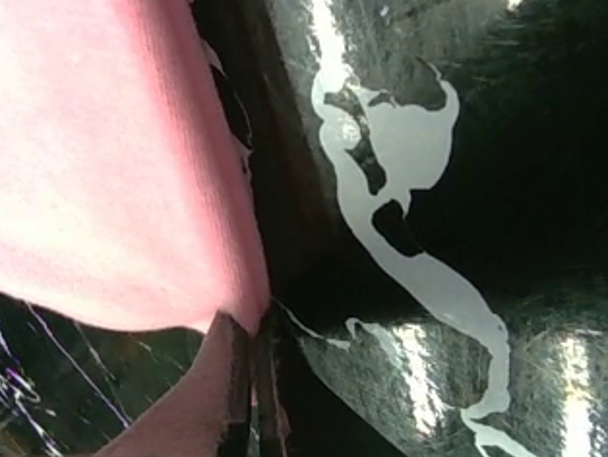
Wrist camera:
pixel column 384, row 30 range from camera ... 9.6 cm
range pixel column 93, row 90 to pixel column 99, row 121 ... 0.6 cm
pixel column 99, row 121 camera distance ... 12.6 cm
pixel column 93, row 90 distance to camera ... 12.2 cm
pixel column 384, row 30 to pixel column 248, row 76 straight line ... 2.6 cm
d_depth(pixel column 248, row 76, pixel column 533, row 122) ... 2.3 cm
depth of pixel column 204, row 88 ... 11.5 cm
